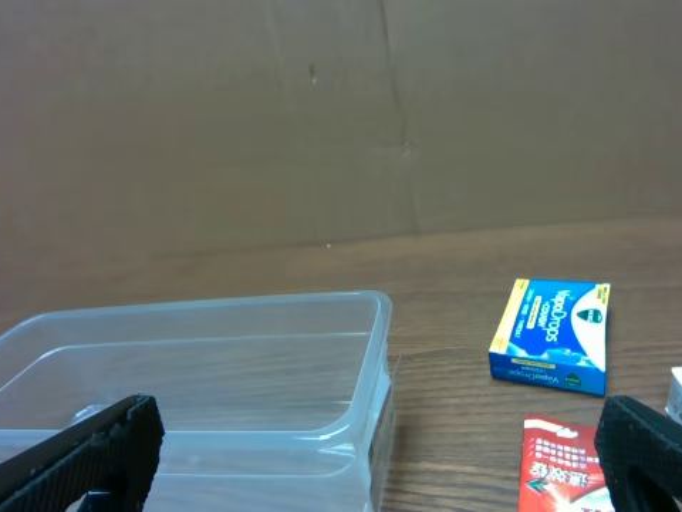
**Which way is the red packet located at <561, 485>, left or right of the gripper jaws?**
Right.

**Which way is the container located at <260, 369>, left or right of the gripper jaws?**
Left.

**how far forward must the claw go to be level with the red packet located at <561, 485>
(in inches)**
4 in.

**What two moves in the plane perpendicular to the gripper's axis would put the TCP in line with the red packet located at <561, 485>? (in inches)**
4 in to the right, then 5 in down.

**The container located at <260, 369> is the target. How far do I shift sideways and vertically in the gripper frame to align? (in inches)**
4 in to the left, then 6 in down.

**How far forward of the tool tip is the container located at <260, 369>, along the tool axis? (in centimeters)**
22 cm.

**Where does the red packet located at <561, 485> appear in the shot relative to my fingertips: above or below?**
Below.

